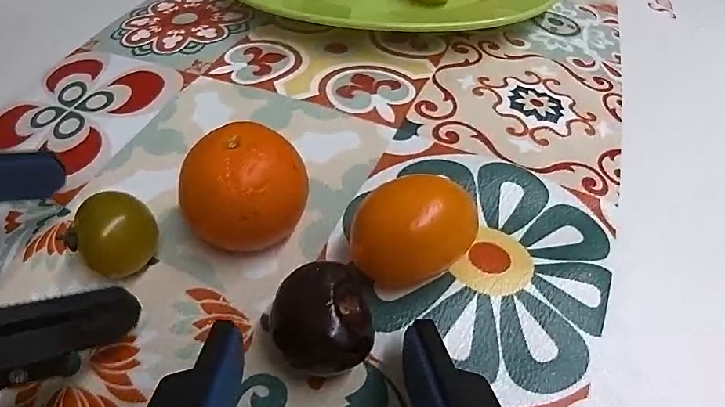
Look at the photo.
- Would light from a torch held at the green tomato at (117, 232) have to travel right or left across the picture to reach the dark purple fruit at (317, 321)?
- right
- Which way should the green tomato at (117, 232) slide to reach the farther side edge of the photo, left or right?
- right
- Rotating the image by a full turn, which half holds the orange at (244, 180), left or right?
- left
